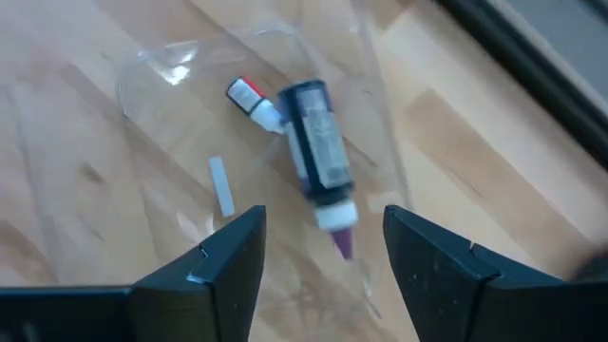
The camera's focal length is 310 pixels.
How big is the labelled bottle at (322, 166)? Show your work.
Physical size ~ 13.0 cm
Endpoints: (299, 84), (348, 259)
Size in pixels = sqrt((348 - 299)**2 + (259 - 84)**2) = 182 px
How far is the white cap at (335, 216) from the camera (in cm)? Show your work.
Physical size ~ 2.7 cm
Endpoints: (317, 221), (357, 211)
Size in pixels = sqrt((357 - 317)**2 + (221 - 211)**2) = 41 px
Distance from the camera = focal length * physical size / size in pixels = 310 * 2.7 / 41 = 20.4 cm
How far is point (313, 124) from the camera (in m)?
0.192
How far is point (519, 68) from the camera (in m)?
0.244
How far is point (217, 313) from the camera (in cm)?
6.1
